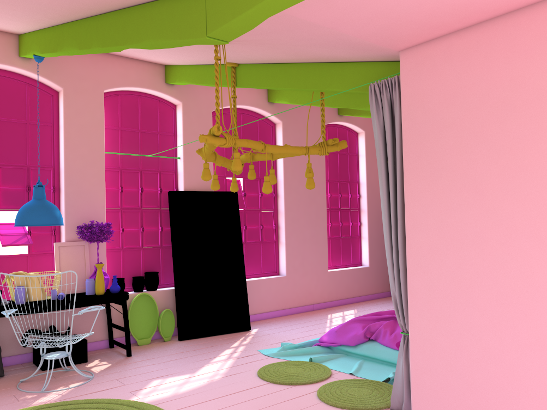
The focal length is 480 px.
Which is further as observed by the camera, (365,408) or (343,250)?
(343,250)

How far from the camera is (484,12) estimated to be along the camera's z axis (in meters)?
3.05

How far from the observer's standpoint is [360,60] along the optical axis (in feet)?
14.4

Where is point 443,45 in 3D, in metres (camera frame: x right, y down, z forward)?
(1.19, -1.12, 3.41)

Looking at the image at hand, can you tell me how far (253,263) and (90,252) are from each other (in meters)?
2.95

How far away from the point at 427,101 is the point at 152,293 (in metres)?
5.06

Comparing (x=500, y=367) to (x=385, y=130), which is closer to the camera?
(x=500, y=367)

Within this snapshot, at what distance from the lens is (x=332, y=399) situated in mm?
4387

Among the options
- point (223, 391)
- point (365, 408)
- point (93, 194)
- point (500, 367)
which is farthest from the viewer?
point (93, 194)

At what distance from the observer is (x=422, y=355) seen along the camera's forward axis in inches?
138

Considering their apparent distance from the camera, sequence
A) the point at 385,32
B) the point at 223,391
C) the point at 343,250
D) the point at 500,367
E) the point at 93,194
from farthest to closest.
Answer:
the point at 343,250, the point at 93,194, the point at 223,391, the point at 385,32, the point at 500,367

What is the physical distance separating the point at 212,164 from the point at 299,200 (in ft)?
6.42

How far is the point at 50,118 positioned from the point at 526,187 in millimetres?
5896

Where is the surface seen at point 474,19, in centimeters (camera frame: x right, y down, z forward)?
(131, -120, 315)

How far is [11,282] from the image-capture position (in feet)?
18.4

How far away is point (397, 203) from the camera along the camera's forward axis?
3.72 m

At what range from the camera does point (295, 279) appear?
8893 millimetres

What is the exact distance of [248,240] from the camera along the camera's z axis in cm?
854

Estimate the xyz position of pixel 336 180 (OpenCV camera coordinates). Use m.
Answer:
(1.30, -0.51, 10.02)

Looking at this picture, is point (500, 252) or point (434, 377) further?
point (434, 377)

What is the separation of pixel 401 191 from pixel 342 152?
6561mm

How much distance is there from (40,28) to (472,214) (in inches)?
188

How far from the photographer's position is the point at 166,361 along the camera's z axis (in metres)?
5.87
